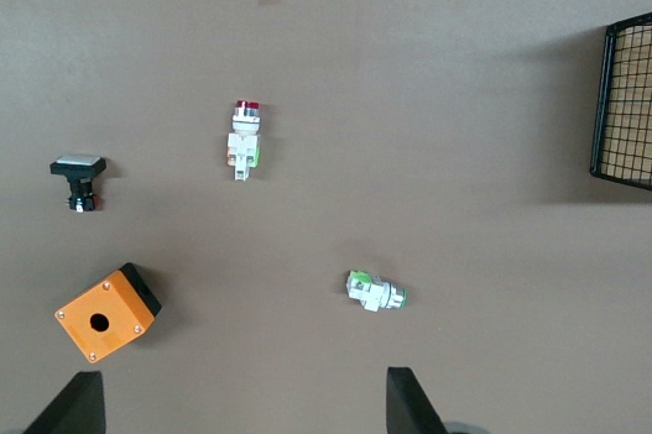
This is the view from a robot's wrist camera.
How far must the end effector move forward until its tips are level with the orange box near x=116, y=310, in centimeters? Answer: 34.5 cm.
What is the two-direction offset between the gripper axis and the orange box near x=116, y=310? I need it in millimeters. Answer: Left 165 mm, down 89 mm.
